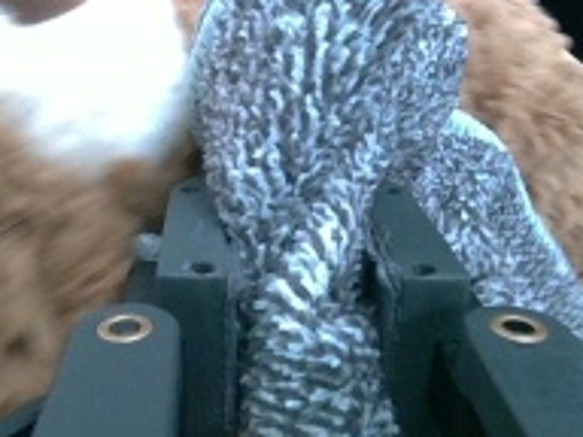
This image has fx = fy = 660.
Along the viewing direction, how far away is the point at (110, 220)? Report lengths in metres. Its depth is about 0.103 m.
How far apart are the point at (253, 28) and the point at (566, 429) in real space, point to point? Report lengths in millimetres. Straight line: 62 mm.
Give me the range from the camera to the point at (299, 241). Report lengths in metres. About 0.089 m from the camera.
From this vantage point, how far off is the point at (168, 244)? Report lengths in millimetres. I'd estimate 87 mm.
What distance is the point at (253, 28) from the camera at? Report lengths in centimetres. Approximately 9.0 cm.
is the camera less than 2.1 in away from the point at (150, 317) No
